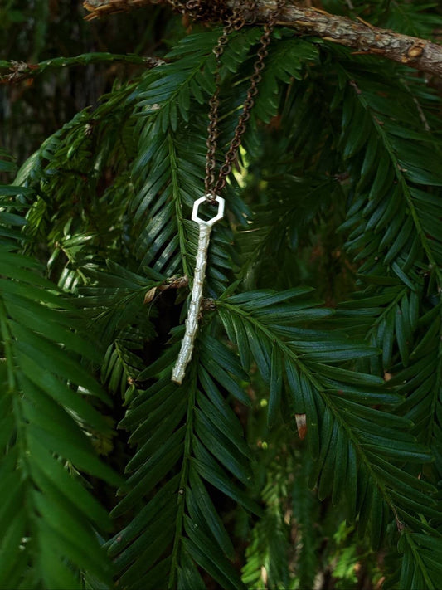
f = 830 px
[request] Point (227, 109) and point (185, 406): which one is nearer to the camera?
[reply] point (185, 406)
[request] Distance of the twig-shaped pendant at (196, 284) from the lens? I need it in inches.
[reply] 9.4
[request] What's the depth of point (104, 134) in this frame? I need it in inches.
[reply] 12.0
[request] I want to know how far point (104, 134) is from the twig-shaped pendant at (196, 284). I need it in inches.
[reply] 3.7
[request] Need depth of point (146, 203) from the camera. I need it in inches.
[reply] 10.4
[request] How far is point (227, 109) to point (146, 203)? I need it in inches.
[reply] 1.8
